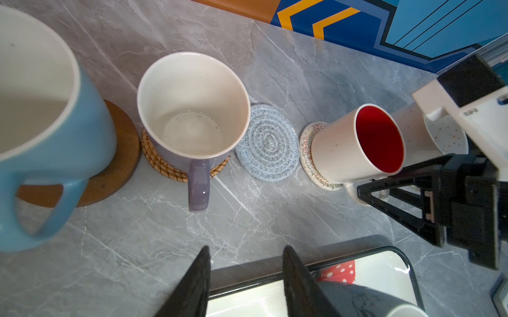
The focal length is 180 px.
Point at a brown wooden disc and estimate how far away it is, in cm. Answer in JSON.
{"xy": [112, 178], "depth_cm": 17.8}
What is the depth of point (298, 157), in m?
0.267
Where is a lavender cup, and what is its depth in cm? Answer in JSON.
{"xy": [193, 97], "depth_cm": 19.7}
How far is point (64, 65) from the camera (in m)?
0.111
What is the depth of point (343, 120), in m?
0.228
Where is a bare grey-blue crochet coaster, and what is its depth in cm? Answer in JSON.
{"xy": [267, 151], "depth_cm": 25.1}
